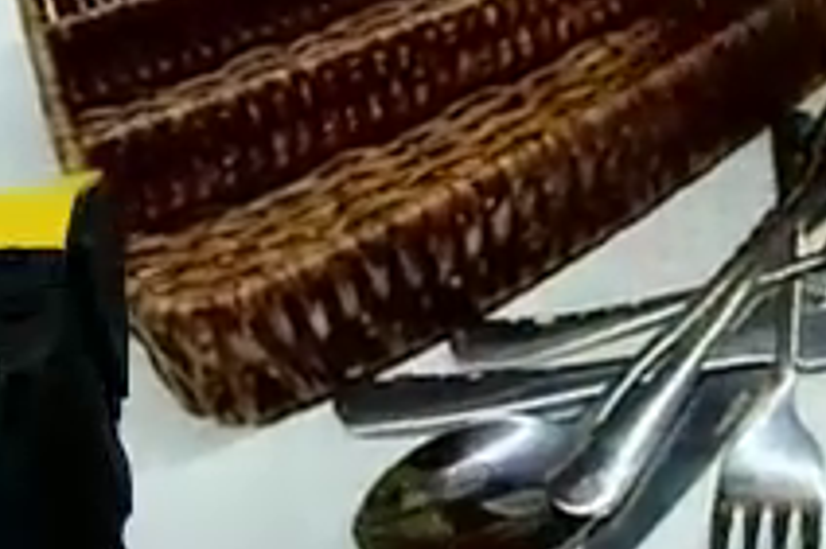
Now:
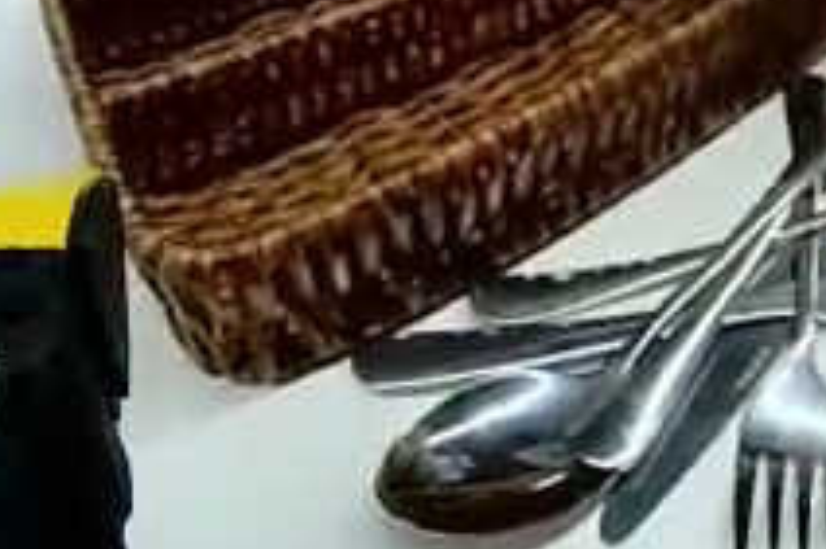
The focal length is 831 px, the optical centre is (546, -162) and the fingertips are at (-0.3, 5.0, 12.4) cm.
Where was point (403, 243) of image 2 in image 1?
[381, 290]
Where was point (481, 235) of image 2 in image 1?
[461, 280]
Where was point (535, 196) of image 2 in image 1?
[516, 240]
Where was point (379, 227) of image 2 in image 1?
[357, 276]
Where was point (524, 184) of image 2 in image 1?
[504, 229]
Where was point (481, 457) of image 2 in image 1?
[458, 503]
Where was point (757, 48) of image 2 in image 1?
[743, 86]
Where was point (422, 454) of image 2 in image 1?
[400, 498]
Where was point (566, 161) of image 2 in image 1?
[548, 204]
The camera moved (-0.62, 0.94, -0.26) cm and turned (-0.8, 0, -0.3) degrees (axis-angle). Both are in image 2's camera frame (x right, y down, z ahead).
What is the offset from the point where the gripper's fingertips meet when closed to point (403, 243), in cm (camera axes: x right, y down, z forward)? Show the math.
Match in image 1: (381, 290)
Lens distortion: too large to triangulate
Estimated depth ≈ 19.2 cm
Right of the camera ≈ -3.7 cm
Down from the camera ≈ 10.3 cm
From the fingertips = (right, down, depth) - fingertips = (-3.7, 10.3, 19.2) - (-0.3, 5.0, 12.4) = (-3.4, 5.3, 6.8) cm
Between the fingers? no
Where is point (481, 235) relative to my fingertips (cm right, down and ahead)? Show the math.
Match in image 1: (461, 280)
Lens distortion: too large to triangulate
Estimated depth ≈ 20.9 cm
Right of the camera ≈ -1.8 cm
Down from the camera ≈ 10.9 cm
From the fingertips = (right, down, depth) - fingertips = (-1.8, 10.9, 20.9) - (-0.3, 5.0, 12.4) = (-1.5, 5.9, 8.5) cm
Between the fingers? no
